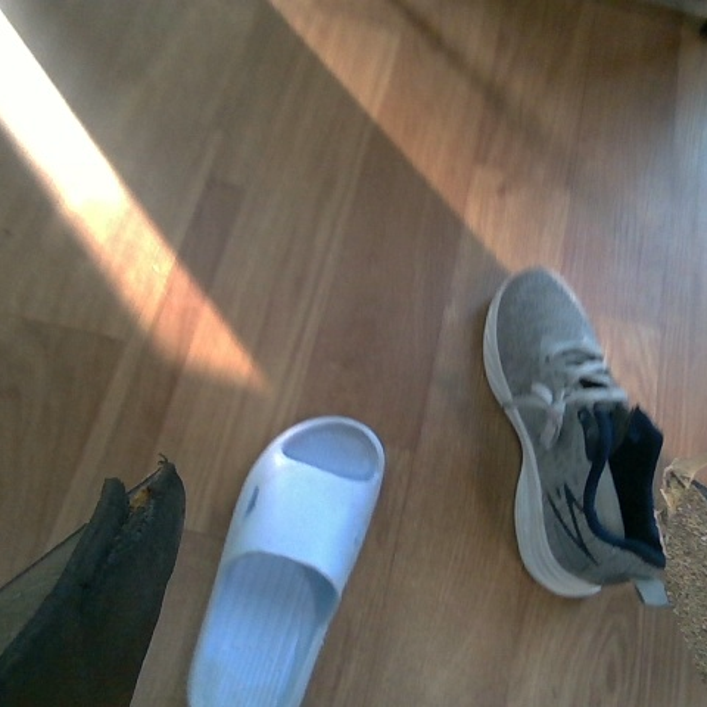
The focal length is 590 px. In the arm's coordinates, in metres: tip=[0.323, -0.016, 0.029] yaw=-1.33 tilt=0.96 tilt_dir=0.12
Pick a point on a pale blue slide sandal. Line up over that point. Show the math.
Pale blue slide sandal: at (280, 560)
Spot straight below the gripper: (277, 594)
Error right in the image: about 0.001 m
Error up in the image: about 0.024 m
Image right, in the arm's axes = (cos(yaw), sin(yaw)) = (cos(-1.33), sin(-1.33)) = (0.238, -0.971)
Image up, in the arm's axes = (-sin(yaw), cos(yaw)) = (0.971, 0.238)
Move = error right * image right + error up * image up = 0.001 * (0.238, -0.971) + 0.024 * (0.971, 0.238) = (0.024, 0.005) m
Goal = tip + move = (0.323, -0.016) + (0.024, 0.005) = (0.347, -0.011) m
Length of the move = sqrt(0.024^2 + 0.005^2) = 0.025 m
Lined up already (within 0.02 m)? 0.025 >= 0.02, so no
